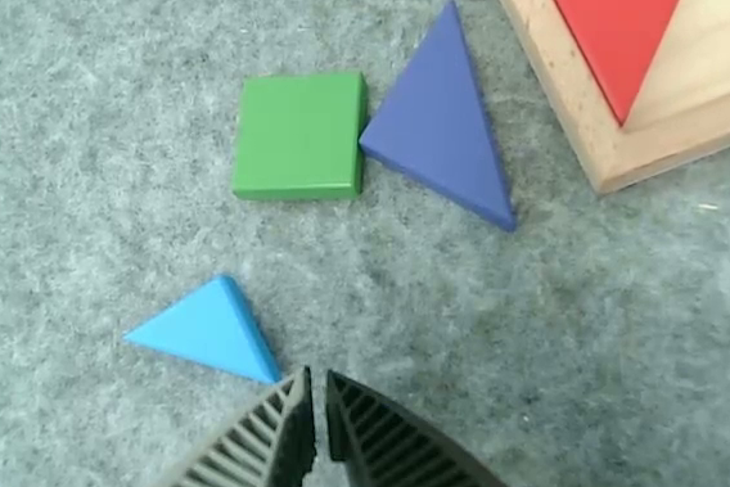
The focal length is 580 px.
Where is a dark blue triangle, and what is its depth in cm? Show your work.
Location: (441, 117)
Edge pixels: (363, 149), (486, 113)
Span in pixels = sqrt((486 - 363)^2 + (149 - 113)^2) = 128 px
True span ≈ 3.3 cm
Distance from the camera = focal length * true span / span in pixels = 580 * 3.3 / 128 = 15.0 cm
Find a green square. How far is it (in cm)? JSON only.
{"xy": [301, 132], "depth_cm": 16.1}
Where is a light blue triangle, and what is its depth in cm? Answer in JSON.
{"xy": [204, 330], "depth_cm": 15.0}
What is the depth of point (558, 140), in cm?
15.2
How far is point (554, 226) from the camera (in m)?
0.15
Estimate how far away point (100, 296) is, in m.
0.17
